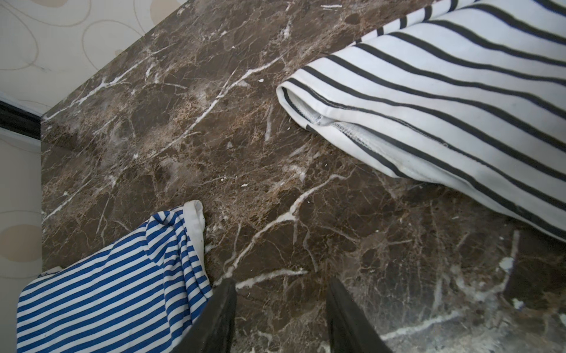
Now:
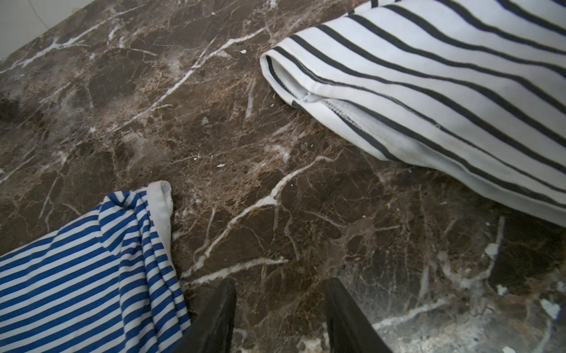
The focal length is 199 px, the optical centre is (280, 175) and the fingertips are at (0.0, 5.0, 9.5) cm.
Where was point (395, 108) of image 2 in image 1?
[402, 130]
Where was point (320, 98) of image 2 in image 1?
[332, 122]
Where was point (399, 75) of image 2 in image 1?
[406, 96]
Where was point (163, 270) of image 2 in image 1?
[198, 279]
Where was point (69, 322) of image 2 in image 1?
[125, 322]
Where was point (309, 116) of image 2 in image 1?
[323, 138]
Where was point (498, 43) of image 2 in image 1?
[506, 60]
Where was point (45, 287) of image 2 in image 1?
[105, 292]
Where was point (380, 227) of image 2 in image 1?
[392, 241]
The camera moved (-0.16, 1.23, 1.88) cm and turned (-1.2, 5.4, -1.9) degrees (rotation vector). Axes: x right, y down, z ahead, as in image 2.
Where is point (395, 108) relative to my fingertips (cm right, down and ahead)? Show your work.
Match in image 1: (402, 130)
Lens distortion: small
Without the rotation = (402, 130) rotated by (1.2, -5.4, 1.9) degrees = (379, 132)
Parallax in y = 132 - 108 = 24 px
Pixels from centre = 132 - 175 = -43 px
Depth = (focal length × move down - pixels from centre × move ahead) / parallax = (199 × 1.23 - (-43) × 1.88) / 24 = (244.77 - (-80.84)) / 24 = 325.61 / 24 = 13.6 cm
Right of the camera ≈ 7.9 cm
Down from the camera ≈ -4.3 cm
From the fingertips = (right, down, depth) - fingertips = (7.9, -4.3, 13.6) - (0.0, 5.0, 9.5) = (7.9, -9.3, 4.1) cm
Would closing now pinch that exact spot? no
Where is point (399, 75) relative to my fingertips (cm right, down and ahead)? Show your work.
Match in image 1: (406, 96)
Lens distortion: small
Without the rotation = (406, 96) rotated by (1.2, -5.4, 1.9) degrees = (384, 99)
Parallax in y = 99 - 75 = 24 px
Pixels from centre = 99 - 175 = -76 px
Depth = (focal length × move down - pixels from centre × move ahead) / parallax = (199 × 1.23 - (-76) × 1.88) / 24 = (244.77 - (-142.88)) / 24 = 387.65 / 24 = 16.2 cm
Right of the camera ≈ 9.7 cm
Down from the camera ≈ -7.7 cm
From the fingertips = (right, down, depth) - fingertips = (9.7, -7.7, 16.2) - (0.0, 5.0, 9.5) = (9.7, -12.7, 6.7) cm
Would closing now pinch that exact spot? no
